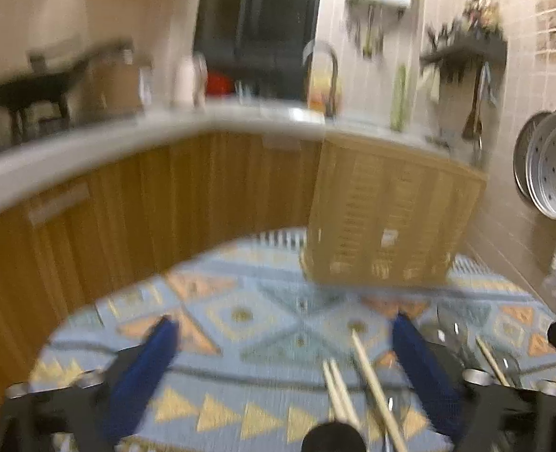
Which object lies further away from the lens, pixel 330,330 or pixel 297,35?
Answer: Pixel 297,35.
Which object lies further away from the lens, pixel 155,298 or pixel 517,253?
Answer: Pixel 517,253.
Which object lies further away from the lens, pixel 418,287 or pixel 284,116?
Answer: Pixel 284,116.
